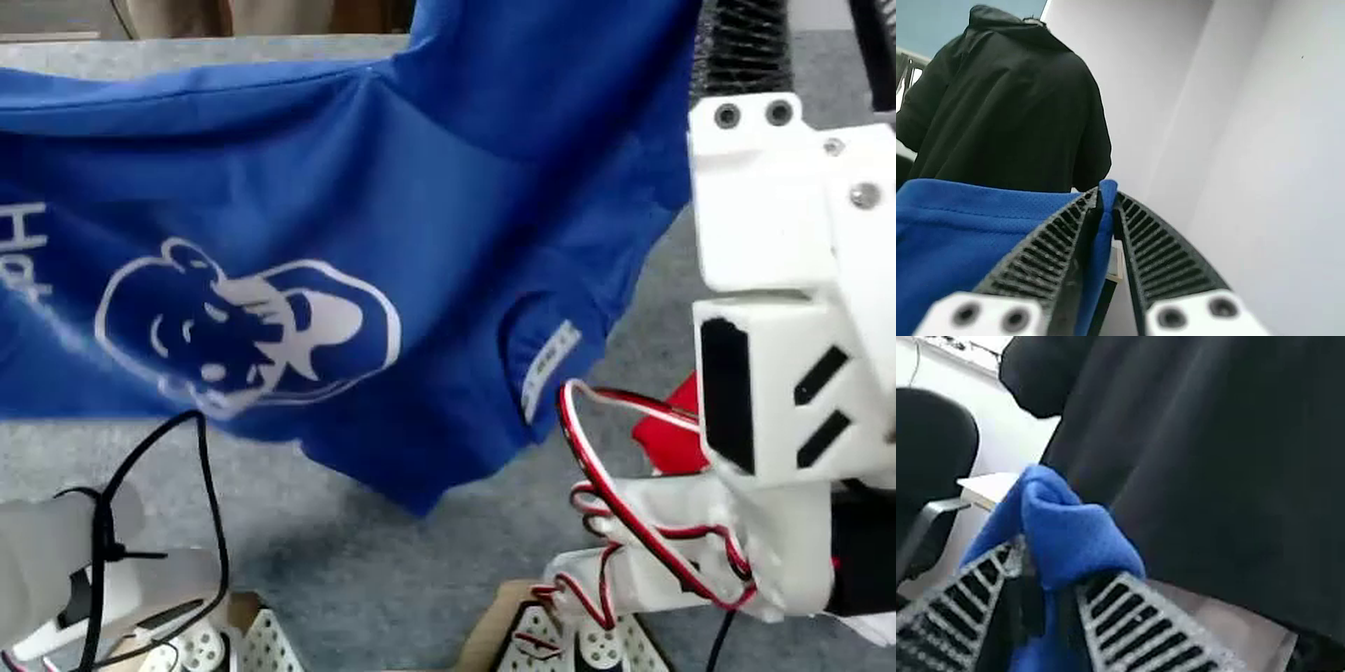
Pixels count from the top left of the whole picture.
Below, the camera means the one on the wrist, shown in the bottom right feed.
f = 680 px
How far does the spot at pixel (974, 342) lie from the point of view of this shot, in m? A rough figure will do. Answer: roughly 2.04 metres
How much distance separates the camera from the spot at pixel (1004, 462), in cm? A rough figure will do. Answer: roughly 198 centimetres
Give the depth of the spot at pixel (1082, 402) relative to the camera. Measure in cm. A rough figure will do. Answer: roughly 71 centimetres
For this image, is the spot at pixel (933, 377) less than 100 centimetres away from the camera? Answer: nope
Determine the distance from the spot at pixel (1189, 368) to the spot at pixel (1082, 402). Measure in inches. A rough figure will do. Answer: roughly 5 inches
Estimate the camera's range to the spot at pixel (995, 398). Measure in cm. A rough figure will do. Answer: roughly 197 centimetres
